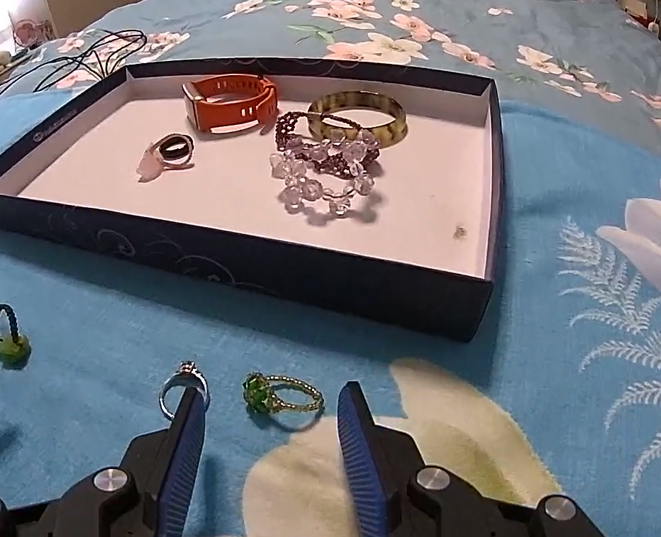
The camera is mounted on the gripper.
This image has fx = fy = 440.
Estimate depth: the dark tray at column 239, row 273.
0.165 meters

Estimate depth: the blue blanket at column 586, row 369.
0.141 meters

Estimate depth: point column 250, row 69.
0.297 meters

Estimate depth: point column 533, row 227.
0.196 meters

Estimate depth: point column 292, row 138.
0.249 meters

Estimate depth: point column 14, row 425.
0.128 meters

